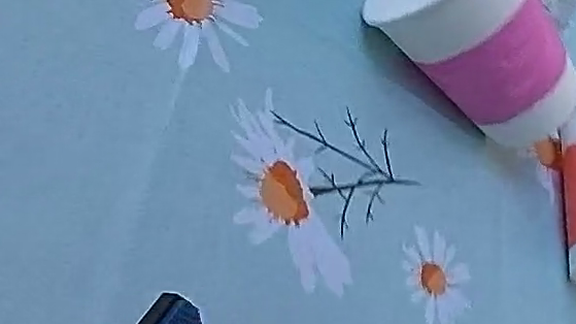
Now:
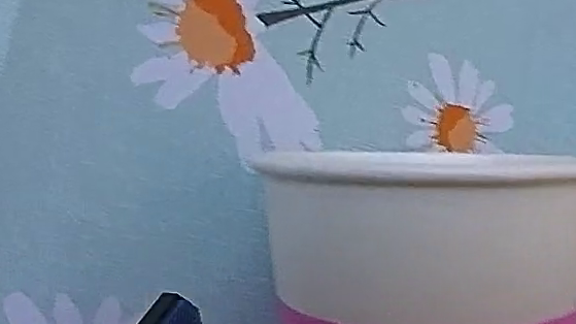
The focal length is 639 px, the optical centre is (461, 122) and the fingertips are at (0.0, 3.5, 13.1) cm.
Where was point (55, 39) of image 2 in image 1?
[181, 186]
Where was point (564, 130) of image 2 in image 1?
[503, 285]
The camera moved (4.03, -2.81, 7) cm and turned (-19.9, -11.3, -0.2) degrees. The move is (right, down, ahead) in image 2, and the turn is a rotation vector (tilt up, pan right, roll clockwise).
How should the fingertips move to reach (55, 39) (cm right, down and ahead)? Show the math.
Match in image 1: (181, 186)
Lens distortion: too large to triangulate
Depth ≈ 11.7 cm
Right of the camera ≈ -8.8 cm
Down from the camera ≈ -1.8 cm
From the fingertips = (right, down, depth) - fingertips = (-8.8, -1.8, 11.7) - (0.0, 3.5, 13.1) = (-8.8, -5.3, -1.4) cm
Would closing now pinch that exact spot? no
